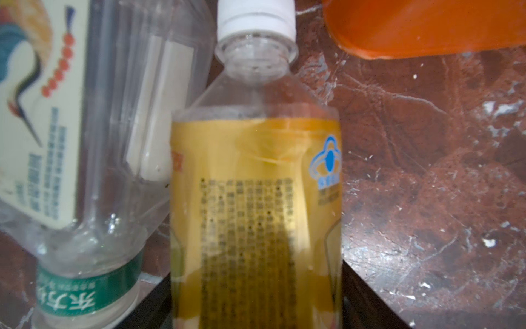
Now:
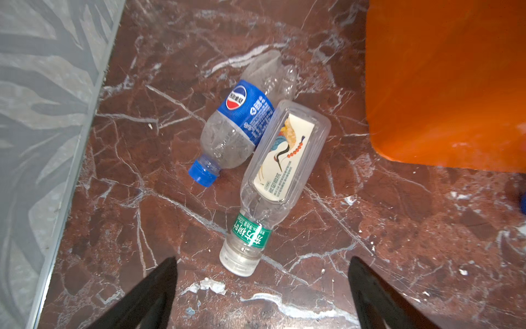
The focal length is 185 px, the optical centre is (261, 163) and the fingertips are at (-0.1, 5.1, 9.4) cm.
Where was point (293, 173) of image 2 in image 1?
[75, 145]
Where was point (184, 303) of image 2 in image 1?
out of view
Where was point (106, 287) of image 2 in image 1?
out of view
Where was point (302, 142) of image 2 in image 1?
[70, 33]
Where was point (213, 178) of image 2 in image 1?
out of view
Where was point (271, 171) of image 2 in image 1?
[14, 152]
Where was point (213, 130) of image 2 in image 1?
out of view
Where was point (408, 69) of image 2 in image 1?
out of view
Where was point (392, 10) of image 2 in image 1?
out of view
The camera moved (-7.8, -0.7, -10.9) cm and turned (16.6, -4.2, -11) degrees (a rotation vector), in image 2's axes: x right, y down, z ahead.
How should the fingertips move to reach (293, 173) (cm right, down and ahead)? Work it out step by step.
In image 1: (75, 145)
Lens distortion: small
Corrected for the turn = (75, 145) rotated by (-16.6, 4.2, 11) degrees = (104, 167)
Shift in x = 104 - 293 = -189 px
Pixels from centre = 104 - 261 = -157 px
Depth = (focal length * move right - pixels from centre * move ahead) / shift = (185 * (-7.8) - (-157) * (-10.9)) / (-189) = (-1443 - 1711.3) / (-189) = -3154.3 / (-189) = 16.7 cm
Right of the camera = (x - centre x) * depth / focal length = (293 - 261) * 16.7 / 185 = 2.9 cm
Down from the camera = (y - centre y) * depth / focal length = (173 - 163) * 16.7 / 185 = 0.9 cm
From the fingertips = (right, down, depth) - fingertips = (2.9, 0.9, 16.7) - (-0.1, 5.1, 9.4) = (3.0, -4.2, 7.3) cm
If I closed now, would that point be between the fingertips? no
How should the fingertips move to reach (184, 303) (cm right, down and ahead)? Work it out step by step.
In image 1: out of view, so can't triangulate
Estimated depth: about 21.6 cm
Right of the camera: about -9.1 cm
Down from the camera: about 15.3 cm
From the fingertips = (right, down, depth) - fingertips = (-9.1, 15.3, 21.6) - (-0.1, 5.1, 9.4) = (-9.0, 10.2, 12.2) cm
If I closed now, would that point be between the fingertips? no
